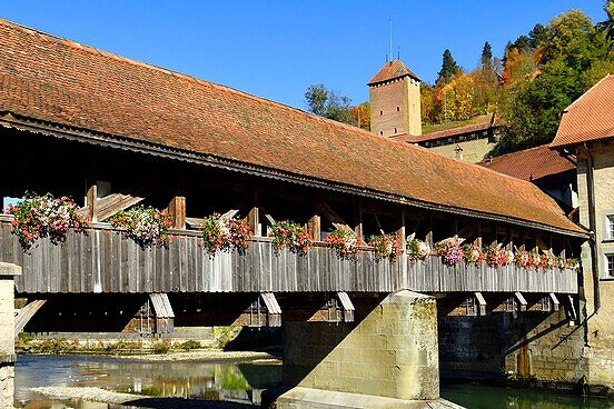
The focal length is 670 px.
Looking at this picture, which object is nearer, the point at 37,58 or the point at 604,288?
the point at 37,58

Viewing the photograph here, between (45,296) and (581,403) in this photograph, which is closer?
(45,296)

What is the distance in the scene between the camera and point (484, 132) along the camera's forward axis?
5266 cm

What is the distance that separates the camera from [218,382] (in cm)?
2587

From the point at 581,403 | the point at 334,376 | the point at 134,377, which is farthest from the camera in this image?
the point at 134,377

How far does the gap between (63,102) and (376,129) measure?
41424 millimetres

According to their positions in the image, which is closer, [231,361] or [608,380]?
[608,380]

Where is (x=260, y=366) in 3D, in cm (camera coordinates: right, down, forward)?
(-216, 757, 3091)

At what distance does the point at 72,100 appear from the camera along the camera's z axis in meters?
9.22

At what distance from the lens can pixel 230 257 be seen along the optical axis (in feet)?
34.3

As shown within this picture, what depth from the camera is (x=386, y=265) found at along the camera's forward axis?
559 inches

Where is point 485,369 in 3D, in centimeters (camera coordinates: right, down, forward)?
(649, 613, 2544)

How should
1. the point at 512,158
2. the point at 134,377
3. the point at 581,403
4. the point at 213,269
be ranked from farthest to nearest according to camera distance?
the point at 512,158
the point at 134,377
the point at 581,403
the point at 213,269

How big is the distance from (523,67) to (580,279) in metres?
45.1

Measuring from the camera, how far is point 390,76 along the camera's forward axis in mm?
48472

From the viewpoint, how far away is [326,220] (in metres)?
13.4

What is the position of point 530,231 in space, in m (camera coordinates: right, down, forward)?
(6.52, 0.89, 21.19)

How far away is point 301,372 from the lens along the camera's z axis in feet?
50.6

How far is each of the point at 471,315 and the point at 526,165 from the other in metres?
10.1

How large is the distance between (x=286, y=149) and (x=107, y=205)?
5.08 metres

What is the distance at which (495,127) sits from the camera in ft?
169

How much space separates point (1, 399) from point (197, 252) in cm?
409

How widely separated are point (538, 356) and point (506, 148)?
994 inches
